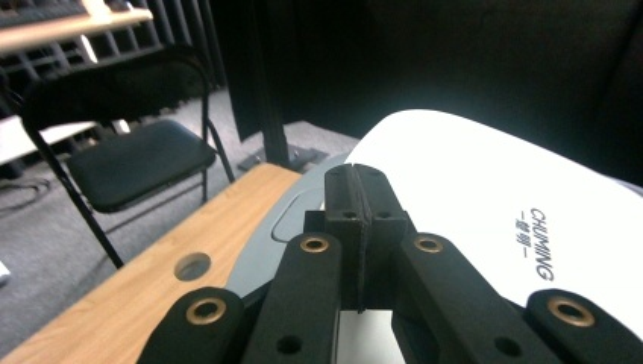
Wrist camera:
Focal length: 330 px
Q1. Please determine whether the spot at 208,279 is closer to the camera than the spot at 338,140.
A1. yes

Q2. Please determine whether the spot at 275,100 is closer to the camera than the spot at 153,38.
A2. yes

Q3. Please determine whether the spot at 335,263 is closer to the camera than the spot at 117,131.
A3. yes

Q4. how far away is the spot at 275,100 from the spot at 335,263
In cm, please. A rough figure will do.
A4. about 145 centimetres

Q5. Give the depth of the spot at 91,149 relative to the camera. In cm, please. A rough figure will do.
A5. about 104 centimetres

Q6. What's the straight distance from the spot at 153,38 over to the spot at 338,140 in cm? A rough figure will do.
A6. about 121 centimetres

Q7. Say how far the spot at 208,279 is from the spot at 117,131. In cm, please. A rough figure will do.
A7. about 161 centimetres

